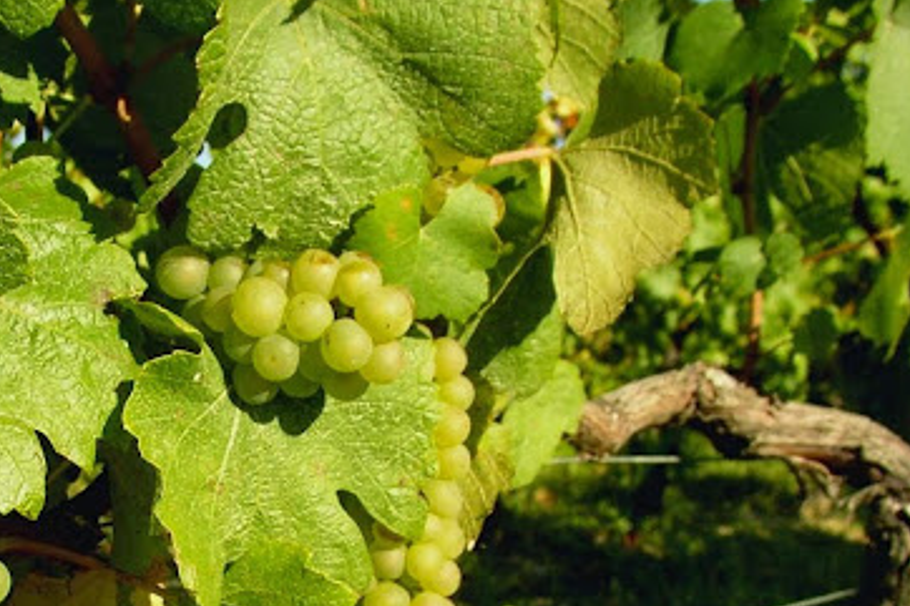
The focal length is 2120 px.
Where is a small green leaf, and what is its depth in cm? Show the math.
Pixel: (627, 192)
Opposite edges: (576, 330), (669, 74)
Size in the image = sqrt((669 - 576)^2 + (330 - 74)^2) = 272 px
Real size: about 8.1 cm
Depth = focal length * real size / size in the image = 2120 * 8.1 / 272 = 63.1 cm
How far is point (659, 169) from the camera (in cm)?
62.3
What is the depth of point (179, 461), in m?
0.540
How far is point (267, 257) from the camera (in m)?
0.562
